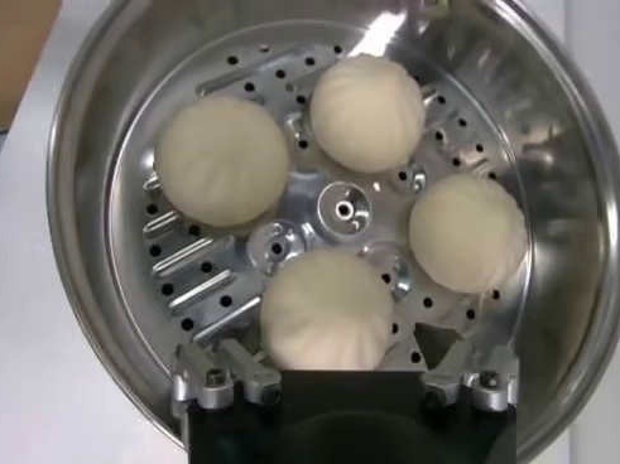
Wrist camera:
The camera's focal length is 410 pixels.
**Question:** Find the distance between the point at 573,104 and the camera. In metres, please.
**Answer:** 0.238 m

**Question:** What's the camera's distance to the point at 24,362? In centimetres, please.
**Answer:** 33.9 cm

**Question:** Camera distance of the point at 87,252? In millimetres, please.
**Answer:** 186 mm

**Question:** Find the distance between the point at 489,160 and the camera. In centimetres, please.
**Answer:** 28.7 cm

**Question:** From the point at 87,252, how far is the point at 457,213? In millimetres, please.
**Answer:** 196 mm

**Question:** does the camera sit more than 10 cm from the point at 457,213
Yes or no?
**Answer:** Yes

